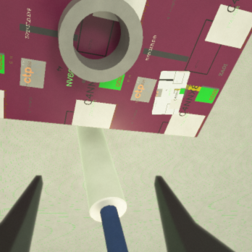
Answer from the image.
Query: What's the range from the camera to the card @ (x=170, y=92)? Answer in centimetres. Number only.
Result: 44.0
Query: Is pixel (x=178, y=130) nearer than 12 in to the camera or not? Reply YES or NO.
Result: NO
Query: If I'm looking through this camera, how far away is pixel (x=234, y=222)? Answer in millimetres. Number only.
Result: 2546
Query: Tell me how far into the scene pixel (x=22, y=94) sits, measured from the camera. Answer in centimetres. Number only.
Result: 36.8
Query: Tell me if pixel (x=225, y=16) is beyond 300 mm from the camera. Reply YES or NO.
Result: YES
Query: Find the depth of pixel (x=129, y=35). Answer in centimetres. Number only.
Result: 31.7
